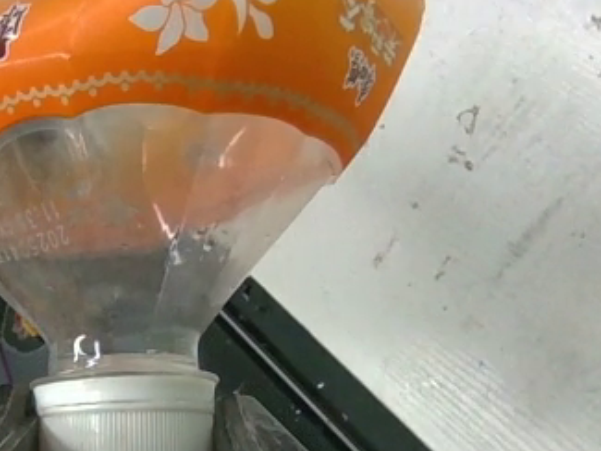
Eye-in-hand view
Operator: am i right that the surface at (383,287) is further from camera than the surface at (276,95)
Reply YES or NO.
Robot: YES
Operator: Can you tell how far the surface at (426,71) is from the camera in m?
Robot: Around 0.469 m.
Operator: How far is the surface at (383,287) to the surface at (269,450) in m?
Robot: They're about 0.361 m apart.
